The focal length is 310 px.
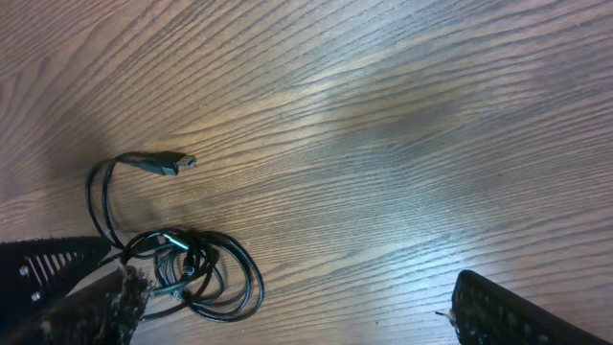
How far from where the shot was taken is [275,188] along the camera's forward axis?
0.298 m

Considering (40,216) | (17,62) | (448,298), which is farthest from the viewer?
(40,216)

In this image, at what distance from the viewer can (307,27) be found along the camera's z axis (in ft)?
0.802

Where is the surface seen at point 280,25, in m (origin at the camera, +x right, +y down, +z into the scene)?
(-0.019, -0.117, 0.249)

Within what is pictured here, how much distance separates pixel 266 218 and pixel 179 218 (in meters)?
0.105

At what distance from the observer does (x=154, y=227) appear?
1.172 ft

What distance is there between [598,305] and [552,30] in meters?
0.222

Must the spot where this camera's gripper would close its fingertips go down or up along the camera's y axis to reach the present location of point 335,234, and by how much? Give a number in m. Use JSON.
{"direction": "down", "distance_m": 0.026}

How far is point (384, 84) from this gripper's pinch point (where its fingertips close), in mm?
191

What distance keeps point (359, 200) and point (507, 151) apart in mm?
121

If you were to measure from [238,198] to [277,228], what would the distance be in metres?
0.049

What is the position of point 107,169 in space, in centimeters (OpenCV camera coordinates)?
(-21.9, -0.2, 34.5)

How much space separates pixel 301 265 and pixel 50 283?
0.691 ft

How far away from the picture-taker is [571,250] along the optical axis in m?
0.245

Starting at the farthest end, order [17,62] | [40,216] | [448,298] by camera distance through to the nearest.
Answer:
[40,216], [17,62], [448,298]

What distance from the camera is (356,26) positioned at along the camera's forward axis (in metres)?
0.235

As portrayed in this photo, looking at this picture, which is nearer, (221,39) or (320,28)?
(320,28)

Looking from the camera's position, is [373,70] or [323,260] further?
[323,260]

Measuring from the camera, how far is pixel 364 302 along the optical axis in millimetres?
314

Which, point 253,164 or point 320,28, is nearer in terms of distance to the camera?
point 320,28

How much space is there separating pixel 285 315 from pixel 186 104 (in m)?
0.249

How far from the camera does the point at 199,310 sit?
379mm

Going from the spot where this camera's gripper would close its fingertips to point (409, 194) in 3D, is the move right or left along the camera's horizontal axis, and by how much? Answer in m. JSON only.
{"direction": "right", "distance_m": 0.090}

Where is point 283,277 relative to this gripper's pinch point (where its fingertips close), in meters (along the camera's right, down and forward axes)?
(-0.022, 0.078, 0.236)

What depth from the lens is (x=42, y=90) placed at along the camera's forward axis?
338mm

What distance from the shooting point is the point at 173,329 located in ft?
1.337

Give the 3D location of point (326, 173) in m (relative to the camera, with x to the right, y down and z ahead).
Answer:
(0.020, 0.003, 0.280)
